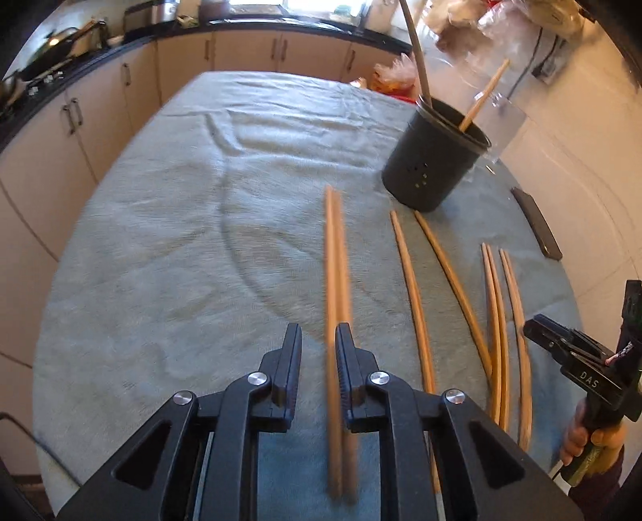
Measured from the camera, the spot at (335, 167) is 0.243 metres away.
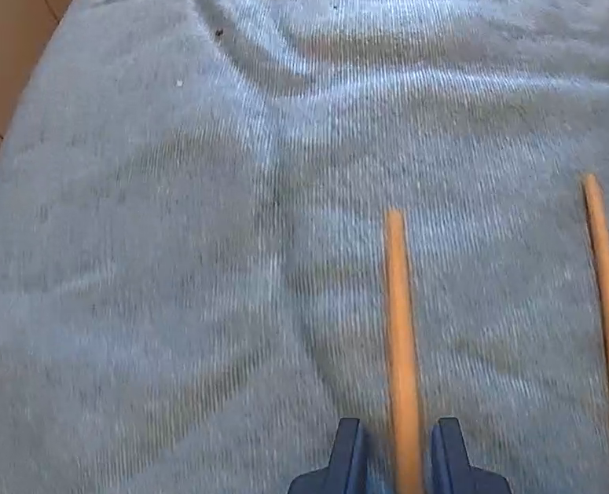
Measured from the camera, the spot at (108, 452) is 0.131 metres away.
